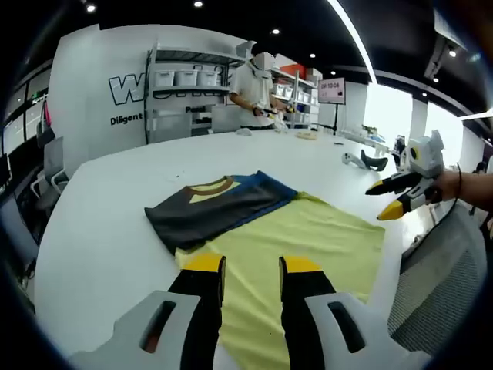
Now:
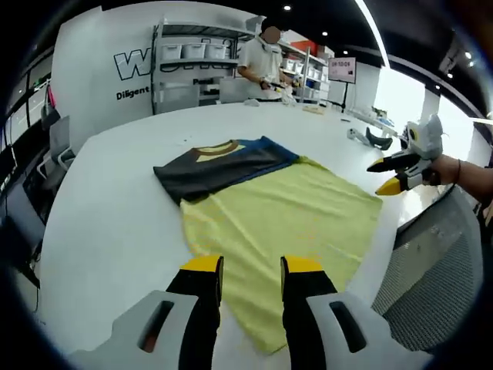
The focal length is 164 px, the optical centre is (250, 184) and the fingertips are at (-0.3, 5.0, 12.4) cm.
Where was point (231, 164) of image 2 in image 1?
[227, 205]
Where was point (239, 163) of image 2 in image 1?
[236, 203]
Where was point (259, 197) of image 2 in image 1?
[258, 242]
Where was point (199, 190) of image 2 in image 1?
[194, 238]
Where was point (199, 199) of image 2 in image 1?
[195, 247]
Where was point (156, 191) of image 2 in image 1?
[149, 236]
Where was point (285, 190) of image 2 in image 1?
[285, 231]
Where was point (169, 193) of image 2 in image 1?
[162, 240]
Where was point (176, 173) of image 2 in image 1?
[168, 216]
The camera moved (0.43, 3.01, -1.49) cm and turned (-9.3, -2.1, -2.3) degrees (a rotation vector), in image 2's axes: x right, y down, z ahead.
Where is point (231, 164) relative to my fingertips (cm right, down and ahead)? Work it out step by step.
Same point in image 1: (227, 205)
Lens distortion: too large to triangulate
Depth ~ 34.3 cm
Right of the camera = (x - centre x) * depth / focal length = (231 - 250) * 34.3 / 164 = -4.0 cm
Down from the camera = (y - centre y) * depth / focal length = (164 - 184) * 34.3 / 164 = -4.2 cm
Offset = (right, down, depth) - fingertips = (-4.0, -4.2, 34.3) - (-0.3, 5.0, 12.4) = (-3.7, -9.2, 21.9) cm
Would closing now pinch that exact spot? no
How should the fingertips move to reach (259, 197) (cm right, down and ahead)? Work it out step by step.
Same point in image 1: (258, 242)
Lens distortion: too large to triangulate
Depth ~ 28.2 cm
Right of the camera = (x - centre x) * depth / focal length = (259 - 250) * 28.2 / 164 = 1.5 cm
Down from the camera = (y - centre y) * depth / focal length = (197 - 184) * 28.2 / 164 = 2.2 cm
Offset = (right, down, depth) - fingertips = (1.5, 2.2, 28.2) - (-0.3, 5.0, 12.4) = (1.8, -2.8, 15.8) cm
Would closing now pinch that exact spot? no
